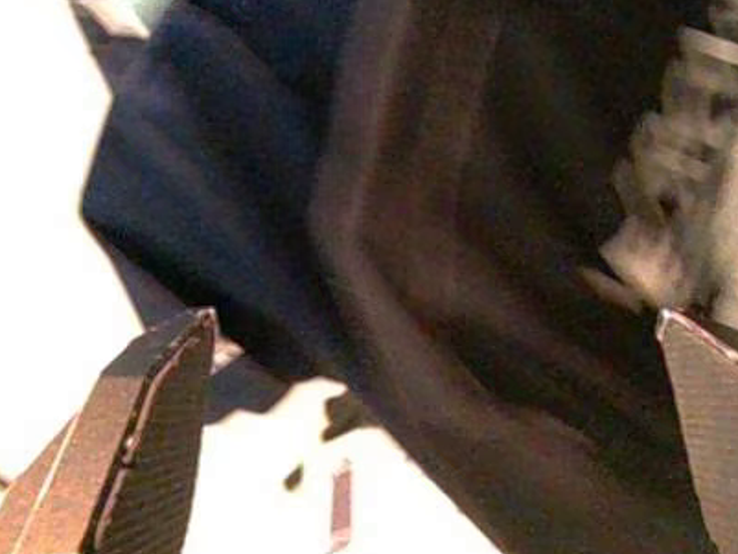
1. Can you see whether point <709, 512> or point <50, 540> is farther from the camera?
point <709, 512>
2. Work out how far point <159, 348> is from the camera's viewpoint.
9.6 centimetres
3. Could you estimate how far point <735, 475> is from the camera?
9.3 centimetres
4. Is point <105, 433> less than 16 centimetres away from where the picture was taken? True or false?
true
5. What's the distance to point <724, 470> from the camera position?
9.6 centimetres
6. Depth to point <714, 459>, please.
9.8 centimetres
